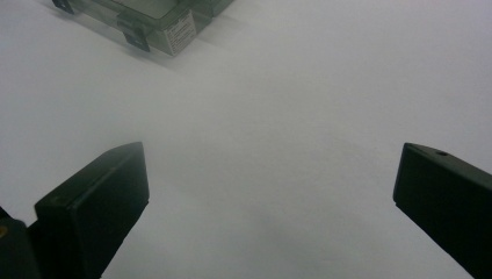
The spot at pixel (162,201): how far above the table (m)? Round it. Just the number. 0.00
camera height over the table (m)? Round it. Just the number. 0.17
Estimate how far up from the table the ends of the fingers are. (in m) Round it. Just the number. 0.07
